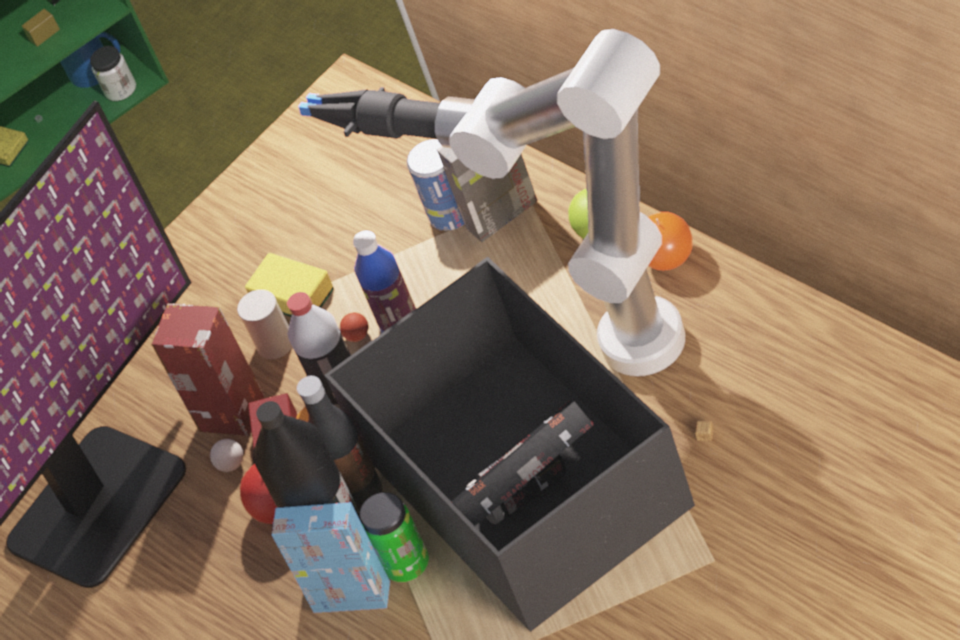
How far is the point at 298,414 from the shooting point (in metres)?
3.503

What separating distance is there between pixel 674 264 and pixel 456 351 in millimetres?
311

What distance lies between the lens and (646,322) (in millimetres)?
3420

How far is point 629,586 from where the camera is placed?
327.1 centimetres

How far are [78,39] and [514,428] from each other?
1.975m

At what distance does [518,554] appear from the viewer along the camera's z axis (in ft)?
10.362

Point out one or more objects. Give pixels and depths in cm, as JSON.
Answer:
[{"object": "monitor", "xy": [71, 349], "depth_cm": 339.8}, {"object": "box", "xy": [522, 462], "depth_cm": 328.8}]

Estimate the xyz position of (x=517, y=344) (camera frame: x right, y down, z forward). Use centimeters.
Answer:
(4.9, 3.2, 354.4)

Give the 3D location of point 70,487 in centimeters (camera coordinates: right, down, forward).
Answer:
(-53.3, 21.8, 349.9)

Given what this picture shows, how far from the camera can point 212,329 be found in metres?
3.438

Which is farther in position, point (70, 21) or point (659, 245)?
point (70, 21)

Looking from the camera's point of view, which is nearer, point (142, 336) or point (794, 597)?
point (794, 597)

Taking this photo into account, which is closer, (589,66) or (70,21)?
(589,66)

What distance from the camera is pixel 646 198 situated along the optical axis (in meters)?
3.959

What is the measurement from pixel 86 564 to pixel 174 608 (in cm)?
14.7

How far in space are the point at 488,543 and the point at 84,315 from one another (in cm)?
62.8

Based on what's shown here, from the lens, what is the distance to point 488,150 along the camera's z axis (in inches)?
129.65

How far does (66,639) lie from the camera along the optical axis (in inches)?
135.03
